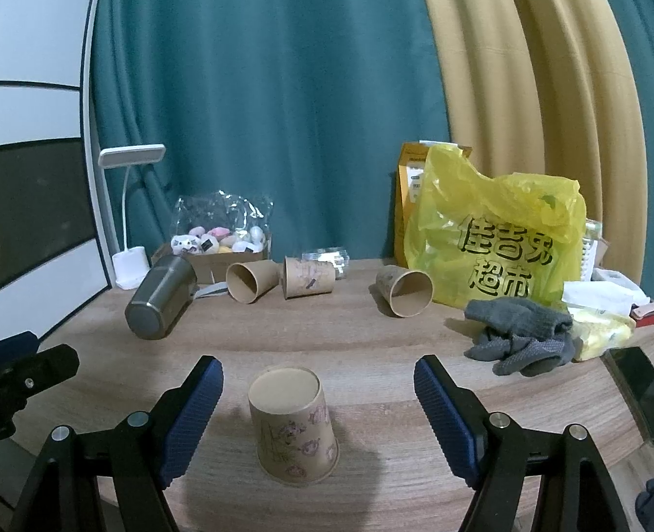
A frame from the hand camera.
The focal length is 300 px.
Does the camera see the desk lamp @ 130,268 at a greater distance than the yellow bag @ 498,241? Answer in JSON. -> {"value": true}
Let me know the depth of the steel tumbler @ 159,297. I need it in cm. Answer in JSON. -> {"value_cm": 39.4}
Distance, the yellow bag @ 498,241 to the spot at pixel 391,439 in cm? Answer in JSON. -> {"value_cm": 33.9}
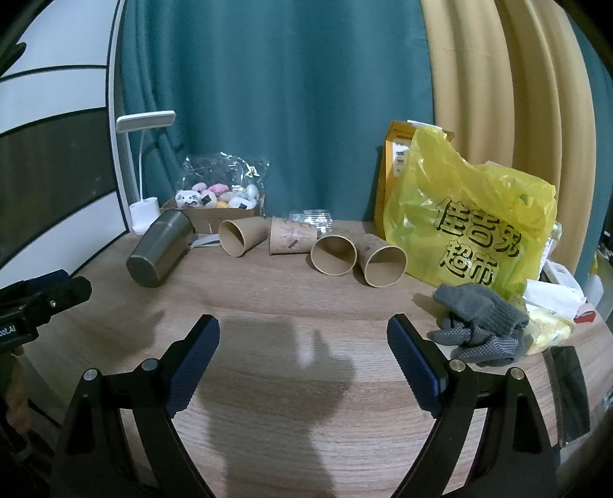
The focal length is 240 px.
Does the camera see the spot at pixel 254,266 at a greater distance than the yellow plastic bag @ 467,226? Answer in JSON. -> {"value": true}
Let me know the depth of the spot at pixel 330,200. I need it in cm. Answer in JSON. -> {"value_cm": 58.0}
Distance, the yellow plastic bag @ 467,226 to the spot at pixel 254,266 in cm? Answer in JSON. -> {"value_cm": 37.4}
